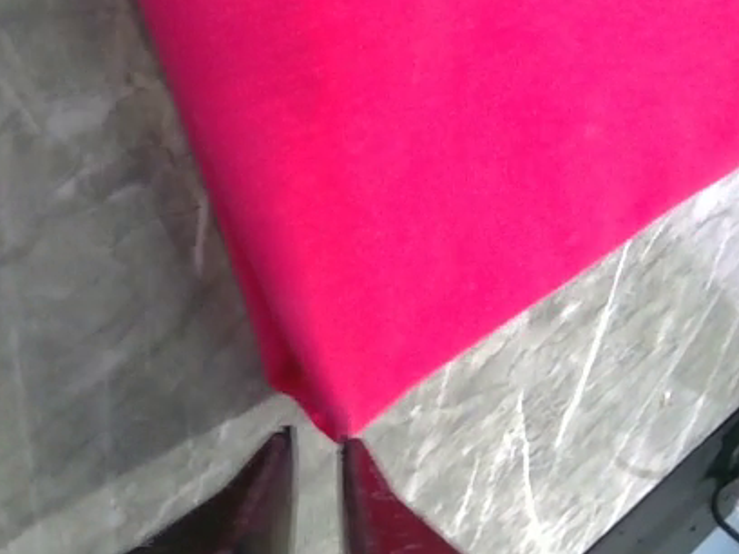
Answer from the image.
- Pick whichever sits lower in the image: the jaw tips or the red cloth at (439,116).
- the jaw tips
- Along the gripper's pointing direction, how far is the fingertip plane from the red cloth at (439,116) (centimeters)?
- 4.4 centimeters
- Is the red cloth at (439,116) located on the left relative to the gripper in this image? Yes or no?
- no
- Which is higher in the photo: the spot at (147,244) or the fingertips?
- the spot at (147,244)
